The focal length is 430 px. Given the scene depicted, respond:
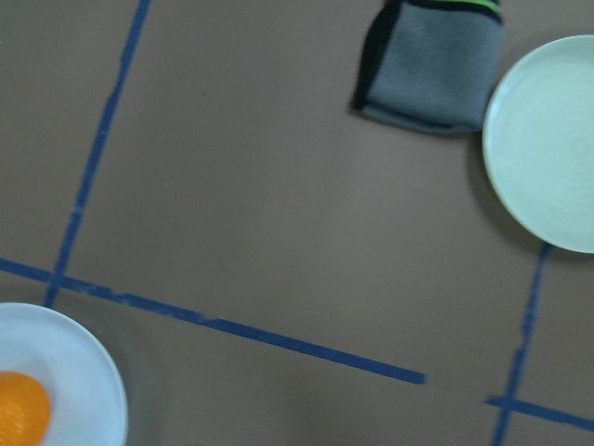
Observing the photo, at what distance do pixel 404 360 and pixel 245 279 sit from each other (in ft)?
0.491

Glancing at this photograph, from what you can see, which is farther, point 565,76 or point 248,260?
point 565,76

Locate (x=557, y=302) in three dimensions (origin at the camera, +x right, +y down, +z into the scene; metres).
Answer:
(0.222, 0.069, 0.367)

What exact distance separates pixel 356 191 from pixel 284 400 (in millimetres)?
185

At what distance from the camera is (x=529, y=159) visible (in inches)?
14.96

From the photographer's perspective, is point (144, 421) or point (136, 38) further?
point (136, 38)

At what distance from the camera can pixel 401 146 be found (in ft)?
1.238

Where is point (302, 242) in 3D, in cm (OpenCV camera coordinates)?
(0.3, 1.7, 36.6)

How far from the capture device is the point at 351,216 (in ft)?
1.211

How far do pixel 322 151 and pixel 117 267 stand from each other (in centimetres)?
20.0

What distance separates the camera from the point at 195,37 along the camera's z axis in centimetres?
37.9

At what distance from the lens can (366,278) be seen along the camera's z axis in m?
0.365

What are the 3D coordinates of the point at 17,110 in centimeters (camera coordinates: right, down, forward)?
(-24.2, -9.6, 36.8)

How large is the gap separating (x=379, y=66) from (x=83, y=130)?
0.262 meters

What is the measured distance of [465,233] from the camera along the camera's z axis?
1.216 ft

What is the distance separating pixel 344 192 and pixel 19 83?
0.297 metres

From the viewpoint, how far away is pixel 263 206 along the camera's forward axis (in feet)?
1.207

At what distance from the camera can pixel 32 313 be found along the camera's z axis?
13.47 inches

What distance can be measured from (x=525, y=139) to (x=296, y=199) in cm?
21.2

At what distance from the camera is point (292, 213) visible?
0.368m
